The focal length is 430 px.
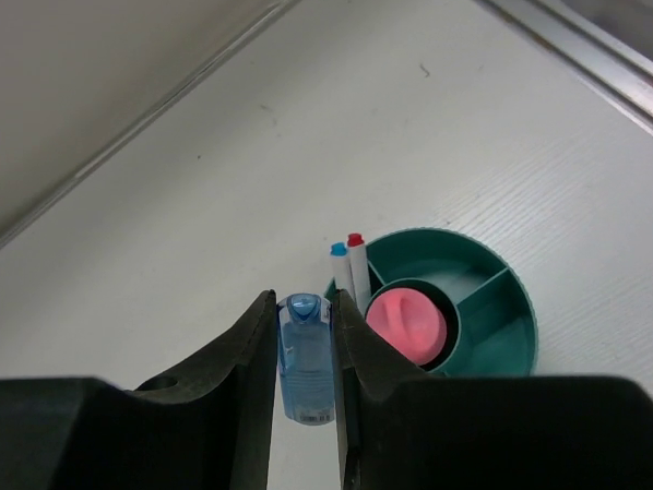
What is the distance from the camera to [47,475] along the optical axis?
3.0cm

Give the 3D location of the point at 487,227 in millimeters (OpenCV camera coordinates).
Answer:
(146, -16, 392)

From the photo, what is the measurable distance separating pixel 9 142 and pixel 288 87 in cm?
38.8

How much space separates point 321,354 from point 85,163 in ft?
2.106

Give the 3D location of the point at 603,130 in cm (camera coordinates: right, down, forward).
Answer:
(24.6, -10.2, 38.2)

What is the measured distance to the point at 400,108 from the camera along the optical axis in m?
0.469

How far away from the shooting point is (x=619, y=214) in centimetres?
35.5

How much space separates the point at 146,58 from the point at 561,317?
58.3 cm

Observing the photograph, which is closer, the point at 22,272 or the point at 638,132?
the point at 638,132

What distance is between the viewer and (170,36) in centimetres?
57.3

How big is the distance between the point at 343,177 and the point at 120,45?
347 millimetres

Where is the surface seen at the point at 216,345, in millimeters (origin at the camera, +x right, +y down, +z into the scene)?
(-25, 22, 96)

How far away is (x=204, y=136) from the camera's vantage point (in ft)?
1.861

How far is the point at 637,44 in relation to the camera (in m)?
0.411

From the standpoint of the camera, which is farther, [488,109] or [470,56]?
[470,56]

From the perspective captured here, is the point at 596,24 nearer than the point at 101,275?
Yes

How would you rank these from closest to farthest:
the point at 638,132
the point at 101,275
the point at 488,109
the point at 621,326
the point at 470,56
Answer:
the point at 621,326 < the point at 638,132 < the point at 488,109 < the point at 470,56 < the point at 101,275

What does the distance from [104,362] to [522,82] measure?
0.554m

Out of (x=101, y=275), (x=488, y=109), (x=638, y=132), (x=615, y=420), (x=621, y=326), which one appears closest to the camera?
(x=615, y=420)

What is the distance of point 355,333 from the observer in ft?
0.336

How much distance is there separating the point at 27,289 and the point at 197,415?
69.0 centimetres

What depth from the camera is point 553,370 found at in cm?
33.6

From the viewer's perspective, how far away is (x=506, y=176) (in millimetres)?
401
